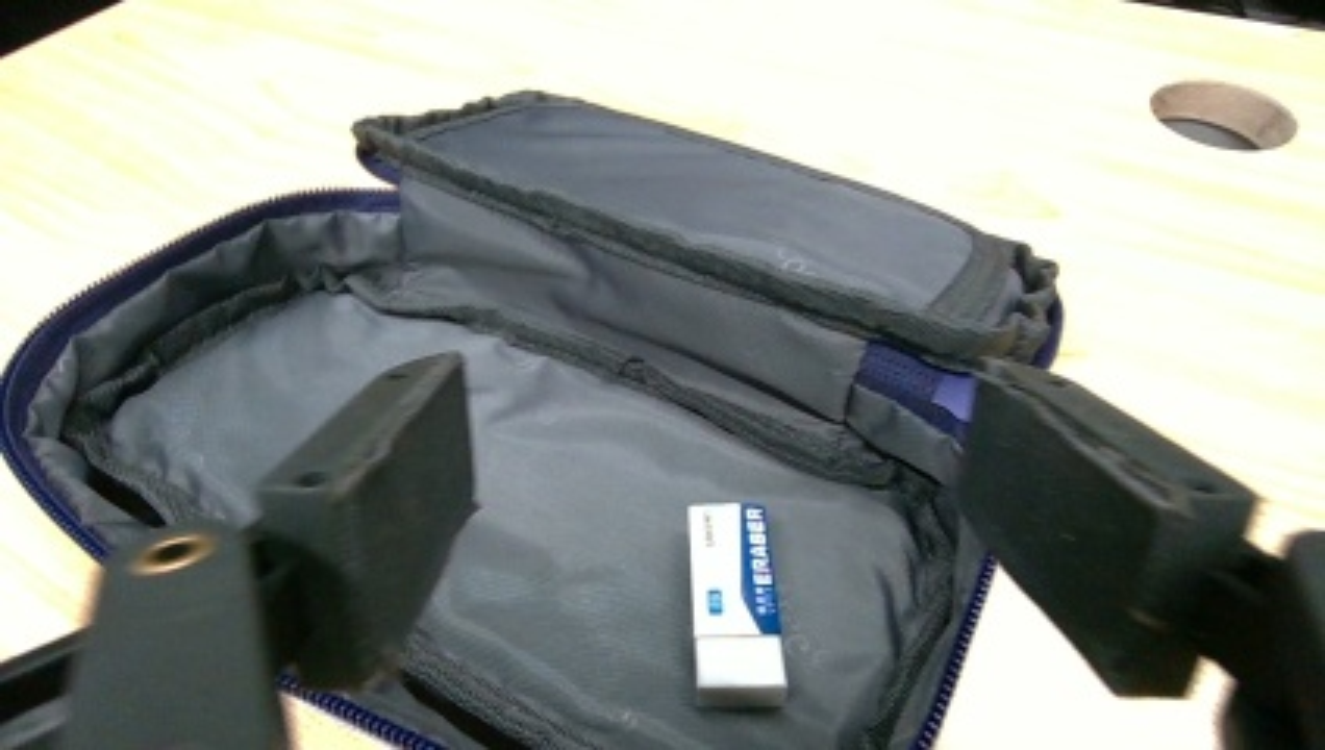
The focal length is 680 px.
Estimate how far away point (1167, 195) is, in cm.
23.9
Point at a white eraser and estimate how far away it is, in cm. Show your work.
Location: (732, 585)
Edge pixels: (729, 506), (743, 708)
Apparent size = sqrt((743 - 729)**2 + (708 - 506)**2) = 202 px
Real size ~ 4.4 cm
Depth = focal length * real size / apparent size = 680 * 4.4 / 202 = 14.8 cm
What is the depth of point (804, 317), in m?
0.16
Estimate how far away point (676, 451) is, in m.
0.18
